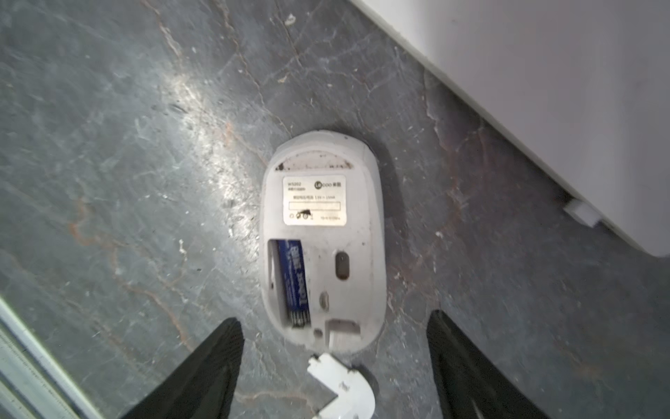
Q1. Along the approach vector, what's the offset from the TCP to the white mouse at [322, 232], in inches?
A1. 0.7 inches

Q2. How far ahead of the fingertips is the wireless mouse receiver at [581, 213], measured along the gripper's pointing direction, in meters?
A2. 0.046 meters

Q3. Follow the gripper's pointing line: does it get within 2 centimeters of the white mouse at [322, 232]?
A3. No

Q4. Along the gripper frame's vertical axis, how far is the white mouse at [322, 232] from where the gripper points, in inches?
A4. Up 1.4 inches

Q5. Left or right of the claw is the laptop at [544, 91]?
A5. Right

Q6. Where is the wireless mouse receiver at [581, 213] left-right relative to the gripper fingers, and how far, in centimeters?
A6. Right 13.1 centimeters

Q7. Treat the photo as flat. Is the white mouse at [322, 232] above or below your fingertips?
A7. Above

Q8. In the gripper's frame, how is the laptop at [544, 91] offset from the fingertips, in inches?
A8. Right 3.8 inches, then up 3.3 inches, then forward 2.1 inches

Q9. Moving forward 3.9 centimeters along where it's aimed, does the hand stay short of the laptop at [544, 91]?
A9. Yes

